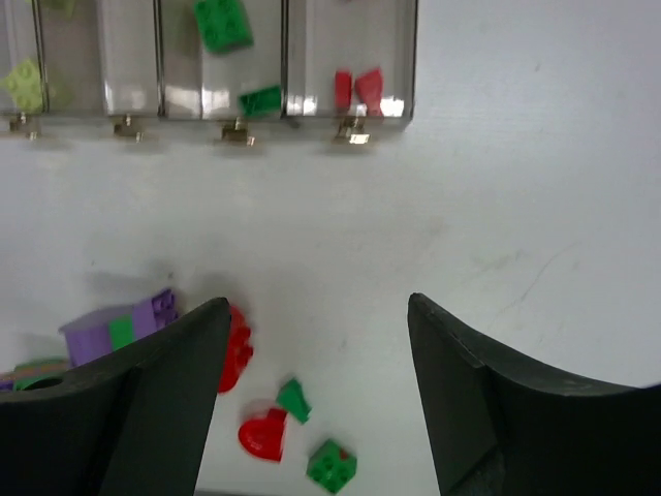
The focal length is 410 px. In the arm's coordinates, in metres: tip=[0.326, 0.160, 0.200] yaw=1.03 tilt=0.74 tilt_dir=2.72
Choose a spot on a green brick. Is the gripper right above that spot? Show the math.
Green brick: at (223, 23)
Going straight down, the gripper lands at: (350, 243)
Offset right in the image ≈ -0.084 m
Offset up in the image ≈ 0.158 m
Image right, in the arm's axes = (cos(yaw), sin(yaw)) = (cos(1.03), sin(1.03)) = (0.515, 0.857)
Image up, in the arm's axes = (-sin(yaw), cos(yaw)) = (-0.857, 0.515)
Move = offset right * image right + offset up * image up = -0.084 * (0.515, 0.857) + 0.158 * (-0.857, 0.515) = (-0.179, 0.009) m
Goal = tip + move = (0.326, 0.160) + (-0.179, 0.009) = (0.147, 0.169) m
Length of the move = sqrt((-0.179)^2 + 0.009^2) = 0.179 m
Lined up (within 0.02 m)? 0.179 >= 0.02, so no
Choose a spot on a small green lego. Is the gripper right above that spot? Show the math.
Small green lego: at (290, 397)
Going straight down, the gripper lands at: (350, 243)
Offset right in the image ≈ -0.049 m
Offset up in the image ≈ -0.128 m
Image right, in the arm's axes = (cos(yaw), sin(yaw)) = (cos(1.03), sin(1.03)) = (0.515, 0.857)
Image up, in the arm's axes = (-sin(yaw), cos(yaw)) = (-0.857, 0.515)
Move = offset right * image right + offset up * image up = -0.049 * (0.515, 0.857) + (-0.128) * (-0.857, 0.515) = (0.084, -0.108) m
Goal = tip + move = (0.326, 0.160) + (0.084, -0.108) = (0.410, 0.052) m
Length of the move = sqrt(0.084^2 + (-0.108)^2) = 0.137 m
Lined up (within 0.02 m)? 0.137 >= 0.02, so no
